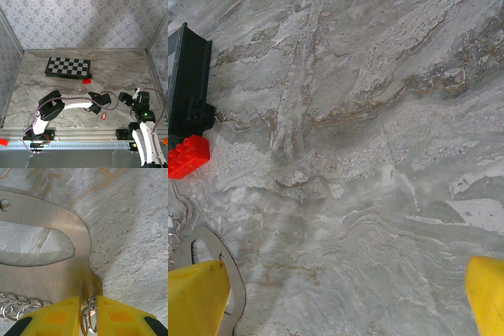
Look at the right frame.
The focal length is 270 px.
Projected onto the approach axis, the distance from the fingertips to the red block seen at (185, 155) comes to 23.4 centimeters.
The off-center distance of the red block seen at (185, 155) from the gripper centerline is 19.2 centimeters to the left.
